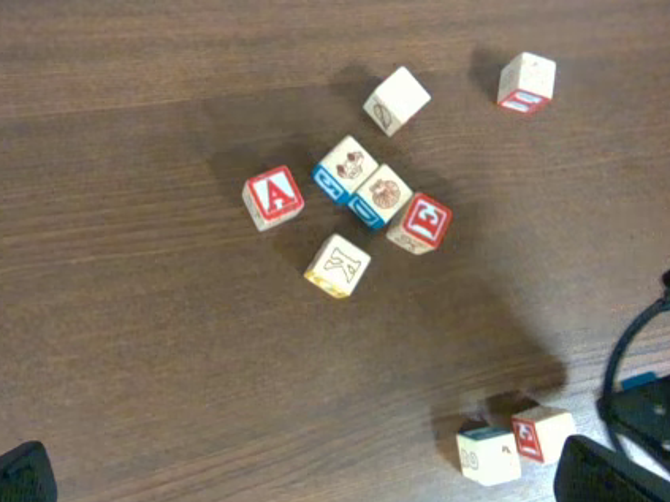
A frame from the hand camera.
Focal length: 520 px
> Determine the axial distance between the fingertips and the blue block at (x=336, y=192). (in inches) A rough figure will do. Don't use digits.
Eleven inches
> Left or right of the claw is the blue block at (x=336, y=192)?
Right
